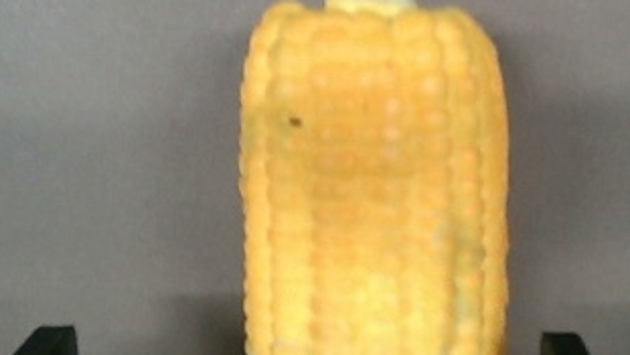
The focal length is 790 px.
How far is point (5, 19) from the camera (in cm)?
17.7
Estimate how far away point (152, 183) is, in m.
0.175
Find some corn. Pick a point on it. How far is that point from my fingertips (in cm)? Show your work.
Where the fingertips would meet: at (316, 349), depth: about 16.4 cm
Corn: at (373, 106), depth: about 12.8 cm
Ahead = object depth - fingertip depth = 12.8 - 16.4 = -3.6 cm
Right of the fingertips: about 1.2 cm
Down from the fingertips: about -5.3 cm
Distance = sqrt(ahead^2 + right^2 + down^2) = sqrt((-3.6)^2 + 1.2^2 + (-5.3)^2) = 6.5 cm
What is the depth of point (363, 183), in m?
0.127
